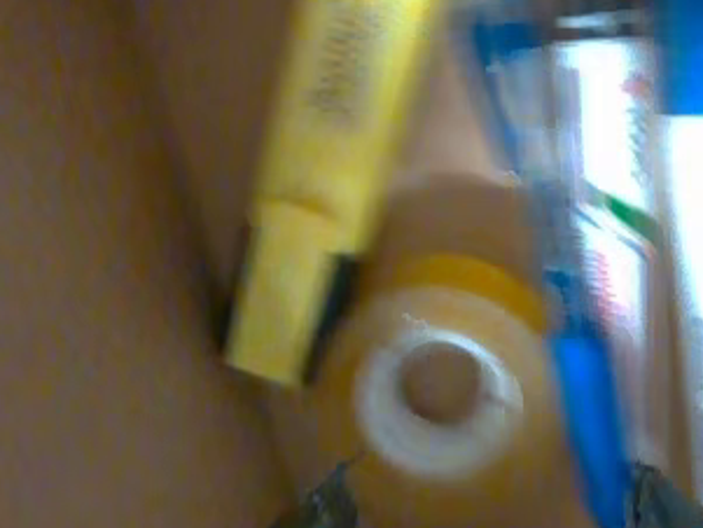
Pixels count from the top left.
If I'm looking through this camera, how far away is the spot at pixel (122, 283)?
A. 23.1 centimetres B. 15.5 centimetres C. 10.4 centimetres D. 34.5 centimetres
B
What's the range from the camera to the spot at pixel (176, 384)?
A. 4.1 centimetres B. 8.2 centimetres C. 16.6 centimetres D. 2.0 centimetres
C
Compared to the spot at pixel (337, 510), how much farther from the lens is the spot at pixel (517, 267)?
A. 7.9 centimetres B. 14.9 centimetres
A
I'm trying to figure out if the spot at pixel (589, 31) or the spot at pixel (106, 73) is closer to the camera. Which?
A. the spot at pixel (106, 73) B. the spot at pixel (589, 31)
B
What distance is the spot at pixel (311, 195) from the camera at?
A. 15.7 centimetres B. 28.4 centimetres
A
